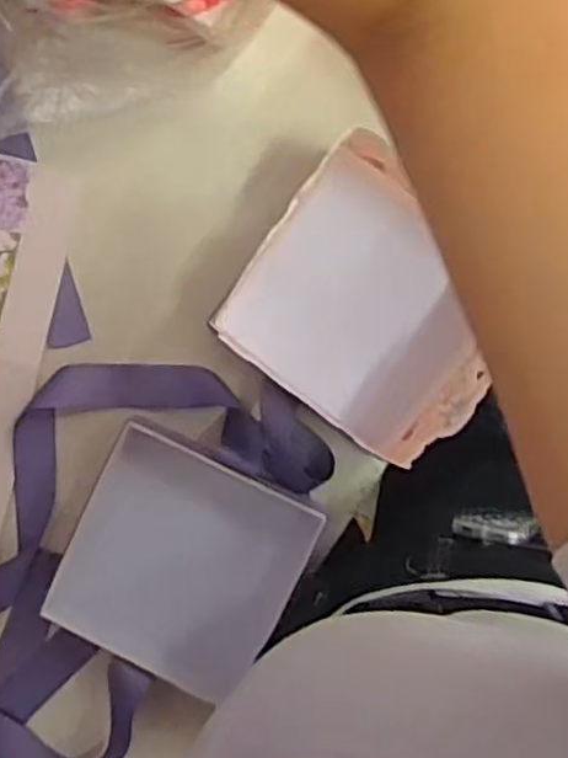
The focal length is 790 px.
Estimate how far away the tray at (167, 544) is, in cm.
66.9
